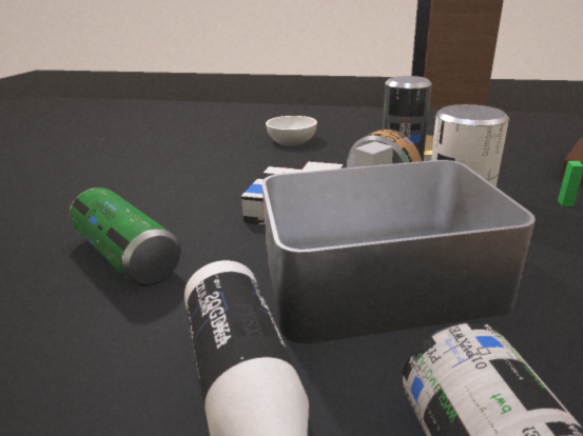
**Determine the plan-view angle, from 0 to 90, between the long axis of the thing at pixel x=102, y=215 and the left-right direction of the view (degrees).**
48

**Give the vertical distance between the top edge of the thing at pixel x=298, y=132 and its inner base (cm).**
3.2

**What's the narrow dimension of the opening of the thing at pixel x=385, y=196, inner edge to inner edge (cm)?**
13.3

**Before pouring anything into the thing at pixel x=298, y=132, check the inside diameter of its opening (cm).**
7.8

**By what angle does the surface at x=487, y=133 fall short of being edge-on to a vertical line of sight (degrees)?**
0

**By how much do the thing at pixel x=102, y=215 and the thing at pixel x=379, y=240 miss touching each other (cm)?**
7.7

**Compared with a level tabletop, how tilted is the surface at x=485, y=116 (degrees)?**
2

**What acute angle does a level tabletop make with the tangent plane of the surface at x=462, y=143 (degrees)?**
90

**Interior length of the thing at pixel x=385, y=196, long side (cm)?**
18.7

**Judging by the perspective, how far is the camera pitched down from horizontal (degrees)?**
28

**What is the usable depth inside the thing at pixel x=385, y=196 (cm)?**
7.7

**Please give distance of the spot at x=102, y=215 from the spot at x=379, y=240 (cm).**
26.4

